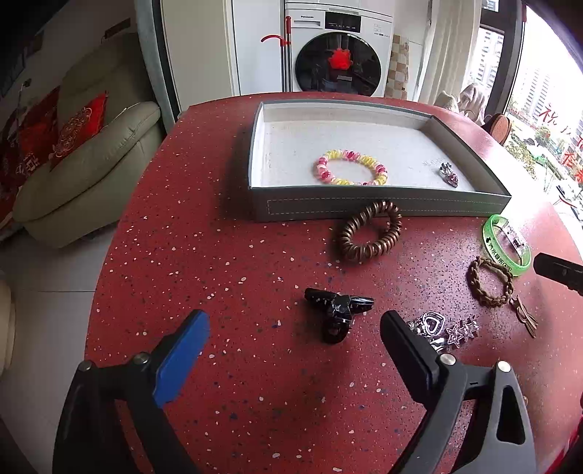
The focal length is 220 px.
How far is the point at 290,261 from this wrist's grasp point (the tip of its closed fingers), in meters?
0.042

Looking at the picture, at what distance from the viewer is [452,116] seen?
40.4cm

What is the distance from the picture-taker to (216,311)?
141mm

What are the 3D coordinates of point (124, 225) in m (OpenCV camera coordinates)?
(-0.181, -0.026, 0.190)

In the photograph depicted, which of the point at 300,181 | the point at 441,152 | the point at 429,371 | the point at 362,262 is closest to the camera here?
the point at 429,371

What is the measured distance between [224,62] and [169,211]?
2.867 ft

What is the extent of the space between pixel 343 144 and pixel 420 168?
10.1 cm

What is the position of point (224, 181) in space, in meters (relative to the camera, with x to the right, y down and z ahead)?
(-0.073, -0.071, 0.221)

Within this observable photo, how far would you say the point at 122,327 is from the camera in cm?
13.0

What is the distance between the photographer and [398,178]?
0.704 feet

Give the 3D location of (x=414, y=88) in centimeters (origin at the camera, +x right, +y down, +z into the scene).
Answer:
(80.0, -107.4, 104.7)

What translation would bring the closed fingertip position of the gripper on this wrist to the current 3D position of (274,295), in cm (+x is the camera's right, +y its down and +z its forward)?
(-1.3, -0.4, 1.7)

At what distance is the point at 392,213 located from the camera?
16.6cm

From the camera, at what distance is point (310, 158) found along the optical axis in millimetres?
234

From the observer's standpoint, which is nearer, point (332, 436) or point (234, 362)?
point (332, 436)

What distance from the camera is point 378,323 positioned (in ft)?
0.441

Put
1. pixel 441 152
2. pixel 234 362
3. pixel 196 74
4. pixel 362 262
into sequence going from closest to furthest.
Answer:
pixel 234 362 → pixel 362 262 → pixel 441 152 → pixel 196 74

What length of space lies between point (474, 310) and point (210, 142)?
0.360 m

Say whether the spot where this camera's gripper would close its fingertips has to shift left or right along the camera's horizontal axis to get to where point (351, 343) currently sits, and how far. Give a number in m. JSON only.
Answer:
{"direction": "right", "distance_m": 0.036}

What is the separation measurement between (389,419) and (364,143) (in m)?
0.288

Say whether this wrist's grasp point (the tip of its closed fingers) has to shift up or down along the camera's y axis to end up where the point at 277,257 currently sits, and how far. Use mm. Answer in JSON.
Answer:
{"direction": "up", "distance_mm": 29}

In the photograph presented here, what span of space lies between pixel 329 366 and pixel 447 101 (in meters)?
1.094

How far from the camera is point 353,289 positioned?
0.488 ft

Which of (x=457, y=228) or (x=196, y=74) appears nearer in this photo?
(x=457, y=228)

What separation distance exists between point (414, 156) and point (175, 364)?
0.316 m

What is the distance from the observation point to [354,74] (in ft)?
3.122

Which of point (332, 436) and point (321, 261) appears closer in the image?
point (332, 436)
